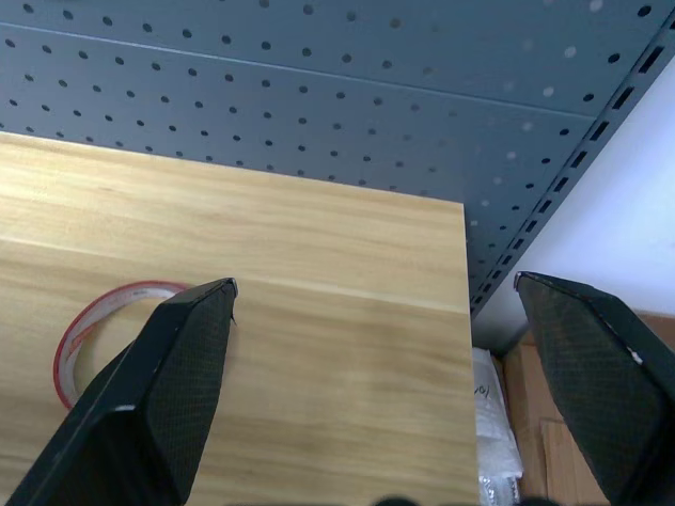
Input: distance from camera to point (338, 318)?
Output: Roughly 270 millimeters.
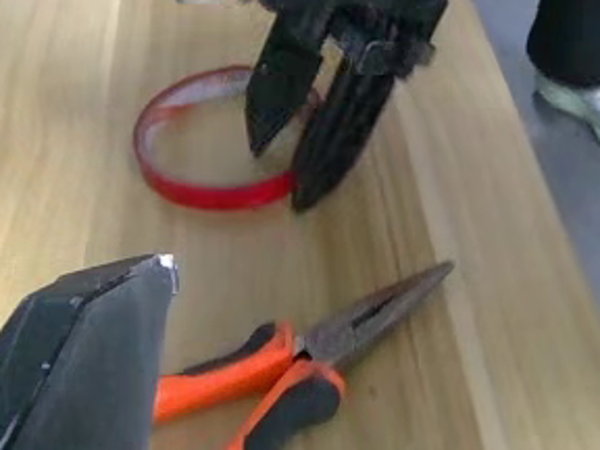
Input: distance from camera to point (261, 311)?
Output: Roughly 310 millimeters.
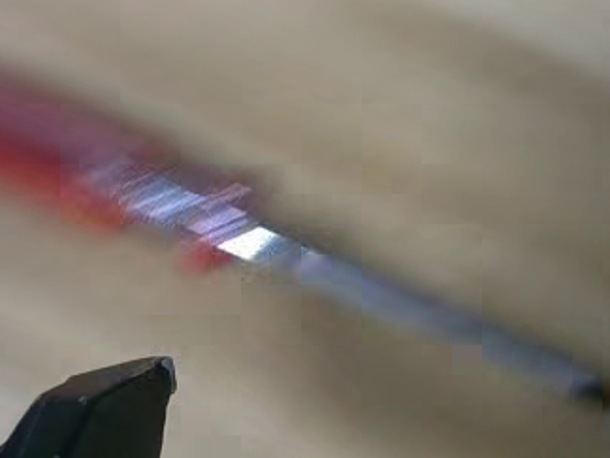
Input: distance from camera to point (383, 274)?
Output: Roughly 177 millimeters.
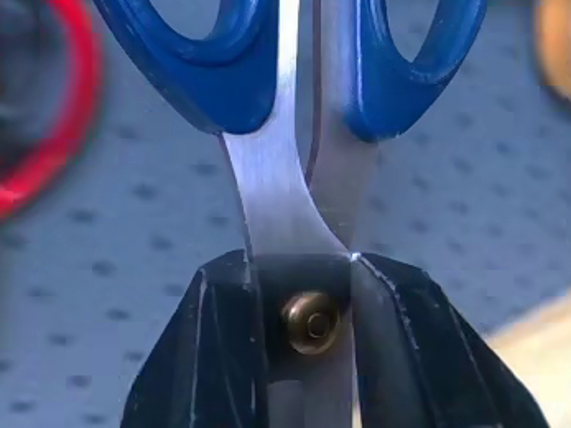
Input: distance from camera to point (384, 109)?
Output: Roughly 101 millimeters.
